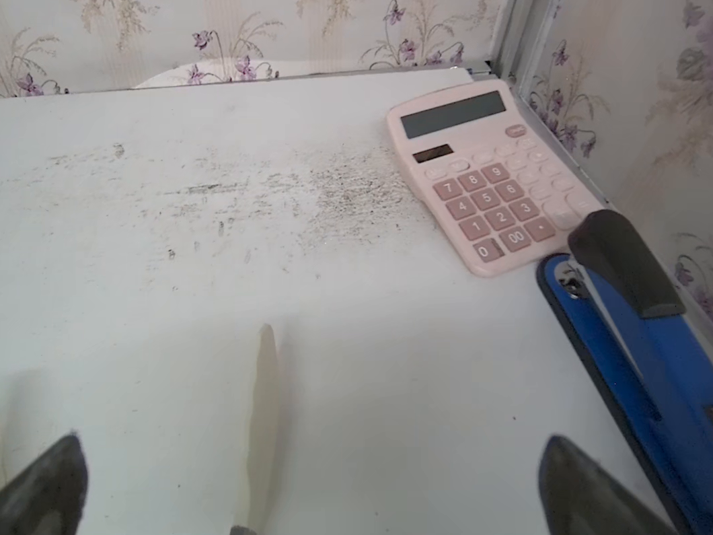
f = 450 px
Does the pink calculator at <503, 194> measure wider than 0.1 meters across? yes
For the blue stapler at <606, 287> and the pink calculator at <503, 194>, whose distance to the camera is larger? pink calculator
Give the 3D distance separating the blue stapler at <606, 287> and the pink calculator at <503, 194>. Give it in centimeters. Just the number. 9.8
